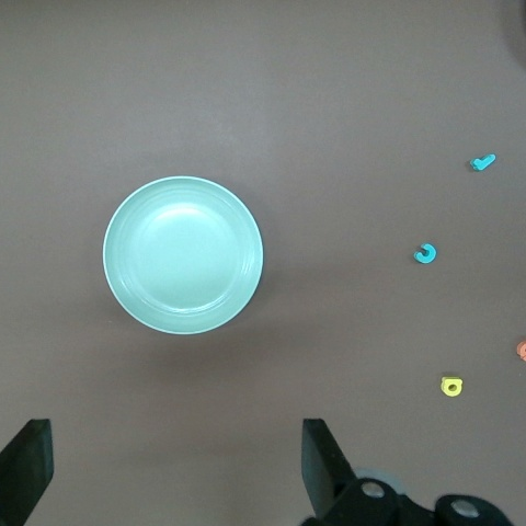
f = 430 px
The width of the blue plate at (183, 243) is 0.197 m.
